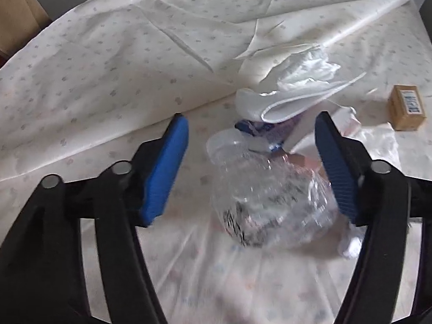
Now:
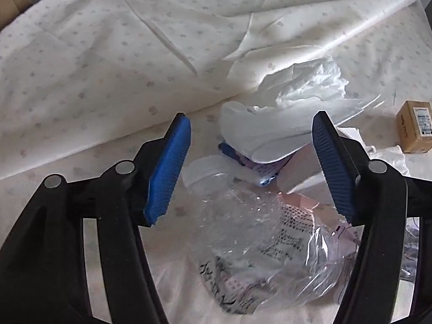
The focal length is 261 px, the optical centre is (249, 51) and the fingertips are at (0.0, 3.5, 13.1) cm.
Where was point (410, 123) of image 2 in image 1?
[398, 104]
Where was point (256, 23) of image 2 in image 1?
[261, 27]
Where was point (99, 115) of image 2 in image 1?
[132, 107]
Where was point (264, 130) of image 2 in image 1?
[271, 106]
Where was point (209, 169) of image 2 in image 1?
[228, 139]
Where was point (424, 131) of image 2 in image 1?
[411, 110]
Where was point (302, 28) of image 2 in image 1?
[302, 30]
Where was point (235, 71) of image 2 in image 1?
[246, 67]
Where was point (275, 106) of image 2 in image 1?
[278, 89]
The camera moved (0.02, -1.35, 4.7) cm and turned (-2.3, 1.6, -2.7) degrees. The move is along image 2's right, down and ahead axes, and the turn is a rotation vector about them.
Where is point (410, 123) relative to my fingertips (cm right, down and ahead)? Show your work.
In image 1: (398, 104)
Lens distortion: too large to triangulate
Depth ≈ 20.2 cm
Right of the camera ≈ 14.9 cm
Down from the camera ≈ 6.7 cm
From the fingertips = (right, down, depth) - fingertips = (14.9, 6.7, 20.2) - (0.0, 3.5, 13.1) = (14.9, 3.2, 7.1) cm
Is that point where the fingertips would close? no
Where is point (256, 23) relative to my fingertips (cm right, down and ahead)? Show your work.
In image 1: (261, 27)
Lens distortion: small
With the camera's turn undone = (261, 27) rotated by (2.3, -1.6, 2.7) degrees = (255, 17)
Disparity in y = 17 - 23 = -6 px, too small to triangulate
Depth ≈ 33.2 cm
Right of the camera = (x - centre x) · depth / focal length = (256 - 249) · 33.2 / 261 = 0.9 cm
Down from the camera = (y - centre y) · depth / focal length = (23 - 51) · 33.2 / 261 = -3.6 cm
From the fingertips = (right, down, depth) - fingertips = (0.9, -3.6, 33.2) - (0.0, 3.5, 13.1) = (0.9, -7.1, 20.1) cm
Is that point where the fingertips would close? no
